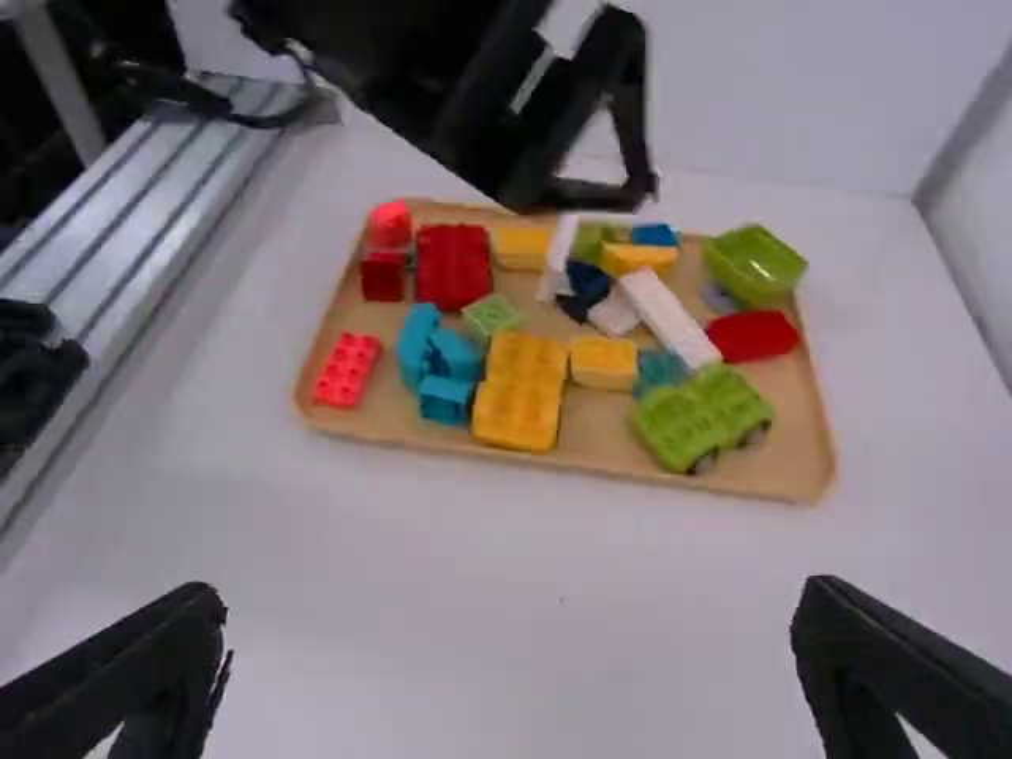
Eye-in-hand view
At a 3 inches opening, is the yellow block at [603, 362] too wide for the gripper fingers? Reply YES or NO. NO
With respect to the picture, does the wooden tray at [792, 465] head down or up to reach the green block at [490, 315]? Up
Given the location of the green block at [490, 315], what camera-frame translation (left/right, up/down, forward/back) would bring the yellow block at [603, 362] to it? 3.2 inches to the left, 1.5 inches up, 1.0 inches forward
